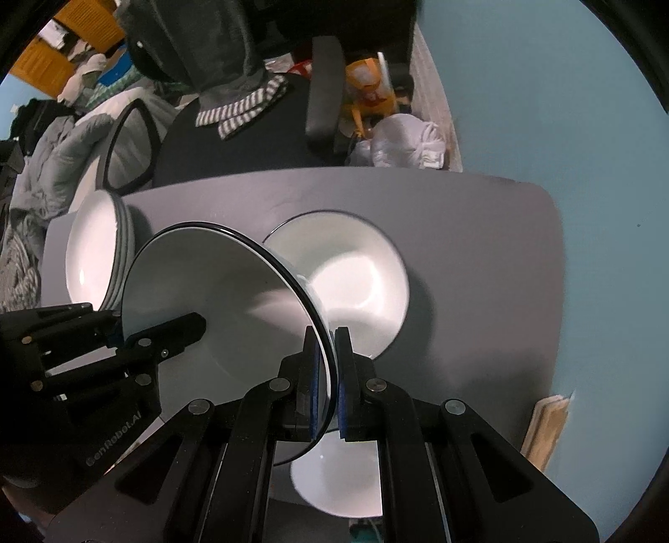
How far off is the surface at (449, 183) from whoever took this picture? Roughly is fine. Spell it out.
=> nine inches
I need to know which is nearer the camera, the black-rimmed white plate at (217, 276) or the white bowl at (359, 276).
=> the black-rimmed white plate
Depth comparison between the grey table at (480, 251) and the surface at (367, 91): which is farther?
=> the surface at (367, 91)
